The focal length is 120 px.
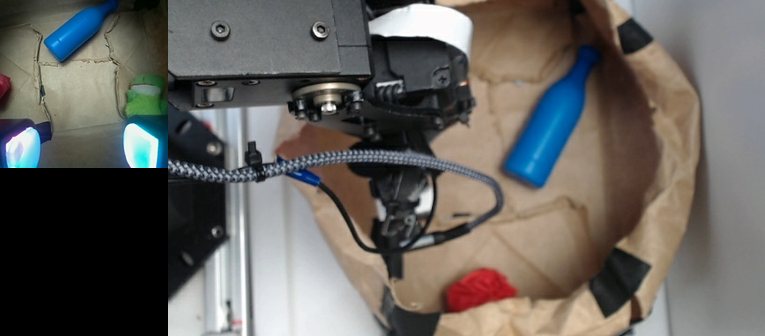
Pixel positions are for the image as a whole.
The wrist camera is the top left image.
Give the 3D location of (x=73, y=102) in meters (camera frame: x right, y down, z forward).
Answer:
(-0.015, 0.024, 0.156)

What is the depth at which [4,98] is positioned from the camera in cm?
15.0

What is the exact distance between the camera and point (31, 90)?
0.15 meters

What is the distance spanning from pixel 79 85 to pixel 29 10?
12.9cm

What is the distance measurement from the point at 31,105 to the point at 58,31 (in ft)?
0.33

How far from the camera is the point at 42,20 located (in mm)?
162

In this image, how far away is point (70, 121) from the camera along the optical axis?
154 millimetres

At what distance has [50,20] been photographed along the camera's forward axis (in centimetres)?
16.2

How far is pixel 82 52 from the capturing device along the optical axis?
164mm

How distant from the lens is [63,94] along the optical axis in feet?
0.51

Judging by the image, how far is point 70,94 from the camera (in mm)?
157

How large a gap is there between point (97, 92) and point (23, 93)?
0.335 ft

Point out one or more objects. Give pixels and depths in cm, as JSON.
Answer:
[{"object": "blue plastic bottle", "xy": [76, 29], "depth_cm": 13.8}, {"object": "green animal", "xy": [145, 97], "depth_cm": 12.8}]

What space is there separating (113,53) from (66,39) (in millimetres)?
69

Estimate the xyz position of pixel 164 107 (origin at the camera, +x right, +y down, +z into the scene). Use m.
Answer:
(0.084, 0.025, 0.119)
